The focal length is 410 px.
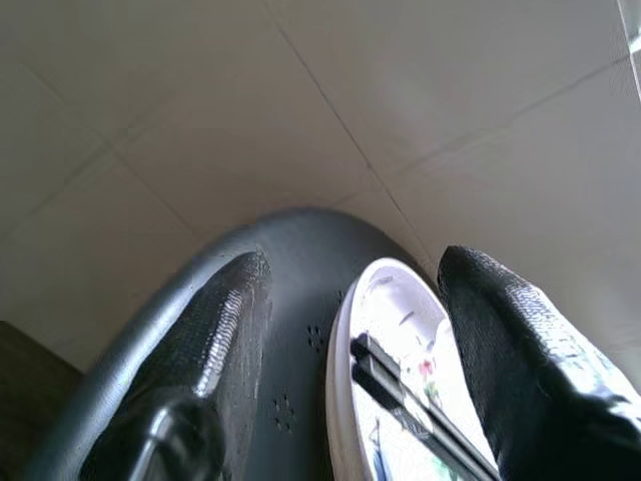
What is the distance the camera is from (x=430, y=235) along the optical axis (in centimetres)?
49.1

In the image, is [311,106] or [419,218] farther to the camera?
[419,218]

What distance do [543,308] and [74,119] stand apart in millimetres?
513

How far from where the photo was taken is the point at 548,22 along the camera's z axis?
336 mm

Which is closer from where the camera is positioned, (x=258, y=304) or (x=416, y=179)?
(x=258, y=304)

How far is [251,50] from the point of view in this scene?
380 millimetres

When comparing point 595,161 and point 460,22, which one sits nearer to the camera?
point 460,22

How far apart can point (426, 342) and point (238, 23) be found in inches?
12.89

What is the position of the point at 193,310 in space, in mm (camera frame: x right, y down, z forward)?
(-22, 13, 71)

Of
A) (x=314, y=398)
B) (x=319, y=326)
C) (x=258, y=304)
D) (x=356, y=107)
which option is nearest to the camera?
(x=258, y=304)

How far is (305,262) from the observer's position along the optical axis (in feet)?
0.851

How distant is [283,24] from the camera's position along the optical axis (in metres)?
0.362

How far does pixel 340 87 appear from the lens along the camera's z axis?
392 millimetres

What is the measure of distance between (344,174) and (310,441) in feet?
1.042

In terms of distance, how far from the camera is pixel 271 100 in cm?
40.9

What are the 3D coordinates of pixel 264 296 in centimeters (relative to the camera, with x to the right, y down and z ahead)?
(-1.3, 1.4, 9.7)

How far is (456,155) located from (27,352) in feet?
2.952

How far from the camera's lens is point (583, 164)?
41.3cm

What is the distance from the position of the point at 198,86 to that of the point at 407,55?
0.673 feet

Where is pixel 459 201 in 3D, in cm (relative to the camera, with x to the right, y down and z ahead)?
(15.9, -3.8, 45.8)

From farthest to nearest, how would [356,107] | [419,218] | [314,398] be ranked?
[419,218] → [356,107] → [314,398]

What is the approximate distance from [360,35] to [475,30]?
98 mm

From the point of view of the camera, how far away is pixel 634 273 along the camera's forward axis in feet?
1.630
